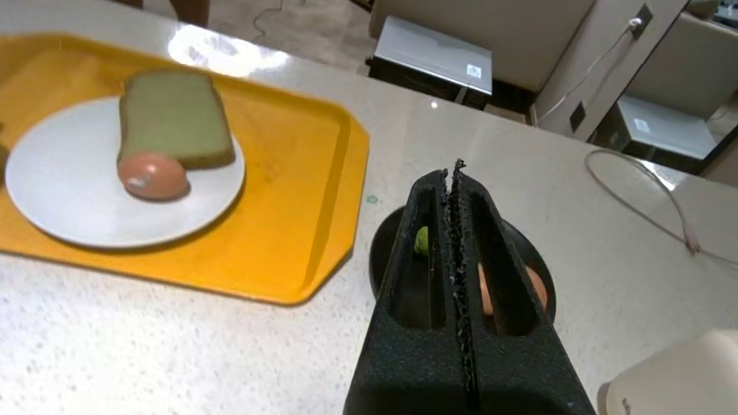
[INFO] estimated 3D distance, the spot at column 632, row 0 to the cream toaster @ column 723, row 396 (millimeters): 1603
[INFO] the spot at column 545, row 173/the cream toaster @ column 723, row 396 farther from lens: spot at column 545, row 173
[INFO] the spot at column 527, row 70 / the spot at column 50, row 373 distance (millimeters): 2060
[INFO] the spot at column 124, row 159/the spot at column 632, row 0 farther from lens: spot at column 632, row 0
[INFO] the spot at column 127, row 396 camera distance (millimeters): 370
